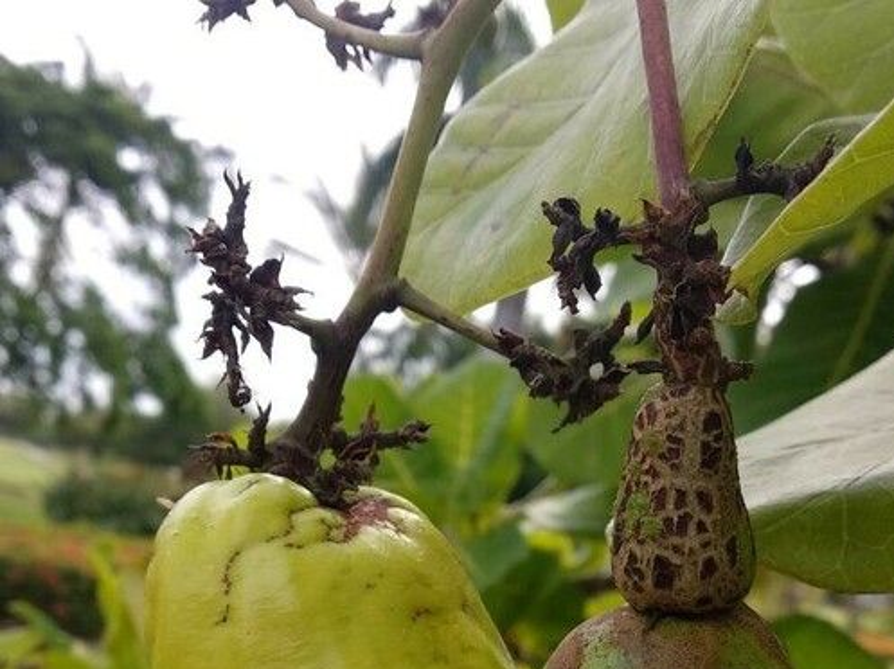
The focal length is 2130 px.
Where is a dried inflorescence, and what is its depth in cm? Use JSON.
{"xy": [240, 292], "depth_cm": 33.9}
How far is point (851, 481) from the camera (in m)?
0.37
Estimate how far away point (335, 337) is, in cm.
34.8
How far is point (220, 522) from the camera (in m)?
0.34
